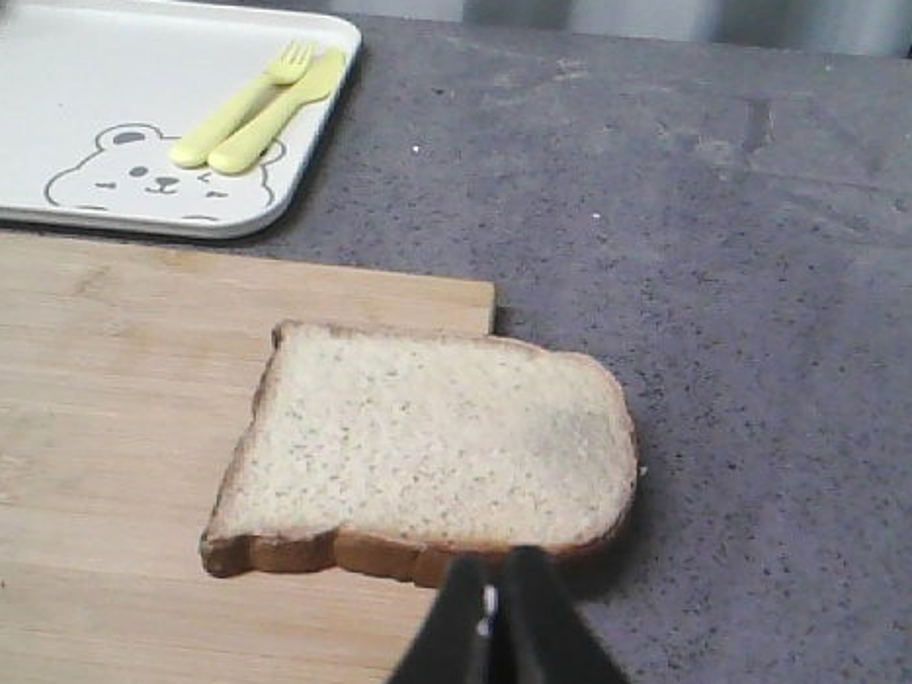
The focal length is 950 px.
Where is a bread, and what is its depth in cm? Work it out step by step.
Pixel: (397, 452)
Opposite edges: (237, 448), (635, 467)
Size in pixels = √((635 − 237)² + (467 − 448)²) = 398 px
True size ≈ 13.6 cm
Distance from the camera = focal length × true size / size in pixels = 950 × 13.6 / 398 = 32.5 cm
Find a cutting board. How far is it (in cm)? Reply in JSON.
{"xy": [61, 384], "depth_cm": 36.7}
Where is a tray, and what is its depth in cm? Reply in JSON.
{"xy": [40, 112], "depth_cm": 56.1}
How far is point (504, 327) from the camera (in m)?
0.44
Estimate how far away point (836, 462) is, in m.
0.38
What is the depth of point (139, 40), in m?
0.64
